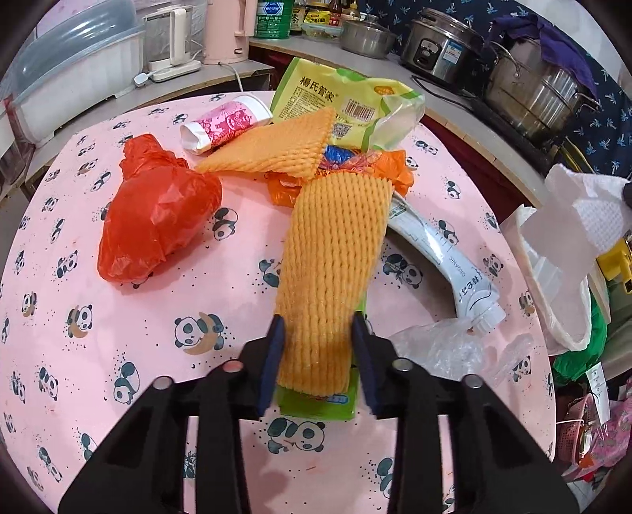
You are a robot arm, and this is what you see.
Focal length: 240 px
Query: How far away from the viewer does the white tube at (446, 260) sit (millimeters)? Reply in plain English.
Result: It's roughly 144 mm from the lens.
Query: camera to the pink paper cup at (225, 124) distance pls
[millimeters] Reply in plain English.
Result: 207 mm or so.
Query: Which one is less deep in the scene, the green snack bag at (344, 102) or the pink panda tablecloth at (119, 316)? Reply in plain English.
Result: It's the pink panda tablecloth.
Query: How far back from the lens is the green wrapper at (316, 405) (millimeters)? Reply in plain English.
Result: Around 115 mm.
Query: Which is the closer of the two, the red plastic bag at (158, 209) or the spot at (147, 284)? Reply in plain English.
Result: The red plastic bag at (158, 209) is nearer the lens.
